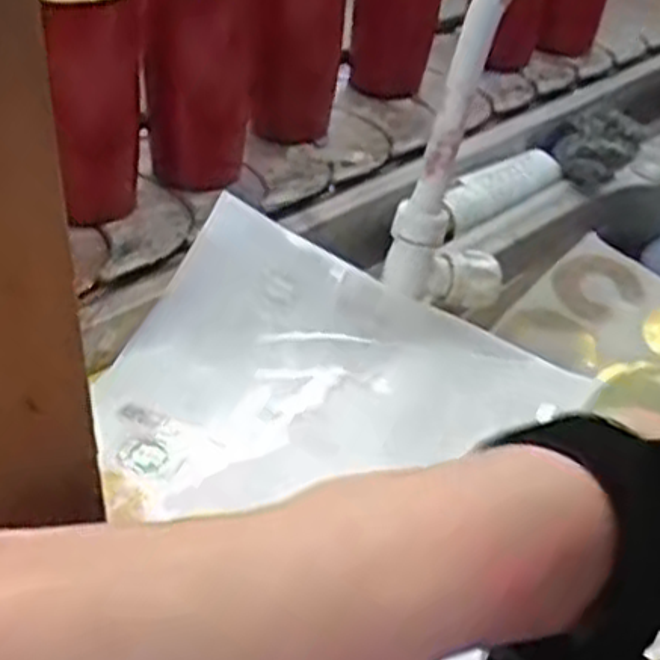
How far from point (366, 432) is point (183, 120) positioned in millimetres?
312

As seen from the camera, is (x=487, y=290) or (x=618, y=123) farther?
(x=618, y=123)

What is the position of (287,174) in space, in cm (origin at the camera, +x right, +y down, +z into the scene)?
(-3.5, -13.0, 84.2)

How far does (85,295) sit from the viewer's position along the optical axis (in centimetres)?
67.1

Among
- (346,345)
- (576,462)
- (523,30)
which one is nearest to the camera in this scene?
(576,462)

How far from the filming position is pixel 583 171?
0.897 meters

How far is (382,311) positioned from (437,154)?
0.374ft

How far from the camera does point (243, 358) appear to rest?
26.05 inches

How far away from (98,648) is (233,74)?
67.6 centimetres

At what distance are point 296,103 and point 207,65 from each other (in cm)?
12.0

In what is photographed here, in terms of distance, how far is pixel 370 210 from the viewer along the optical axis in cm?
74.8

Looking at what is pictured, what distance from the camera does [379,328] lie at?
2.211ft

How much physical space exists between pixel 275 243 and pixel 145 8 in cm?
21.1

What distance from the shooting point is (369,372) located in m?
0.655

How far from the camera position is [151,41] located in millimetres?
757

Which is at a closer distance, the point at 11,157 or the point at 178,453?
the point at 11,157

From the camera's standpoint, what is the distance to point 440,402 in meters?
0.656

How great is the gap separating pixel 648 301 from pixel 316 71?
1.170 ft

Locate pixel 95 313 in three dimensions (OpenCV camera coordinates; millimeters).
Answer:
(-146, -10, 631)

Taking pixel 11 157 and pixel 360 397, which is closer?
pixel 11 157

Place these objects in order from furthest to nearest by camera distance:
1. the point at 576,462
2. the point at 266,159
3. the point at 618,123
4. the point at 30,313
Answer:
1. the point at 618,123
2. the point at 266,159
3. the point at 30,313
4. the point at 576,462

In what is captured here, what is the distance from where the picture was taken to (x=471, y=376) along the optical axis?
66.7cm

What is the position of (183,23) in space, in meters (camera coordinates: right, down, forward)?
(-0.108, -0.227, 0.746)
